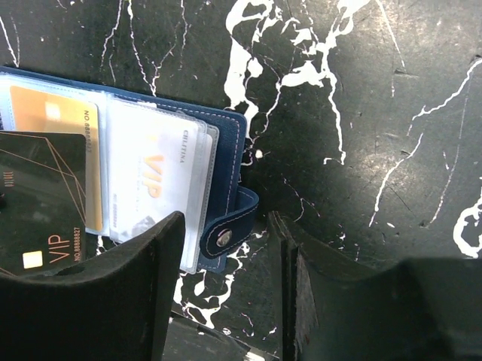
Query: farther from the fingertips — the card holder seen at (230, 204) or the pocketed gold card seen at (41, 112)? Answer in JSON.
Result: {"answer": "pocketed gold card"}
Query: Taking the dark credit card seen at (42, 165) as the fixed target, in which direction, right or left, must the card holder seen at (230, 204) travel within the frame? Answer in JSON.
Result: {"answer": "left"}
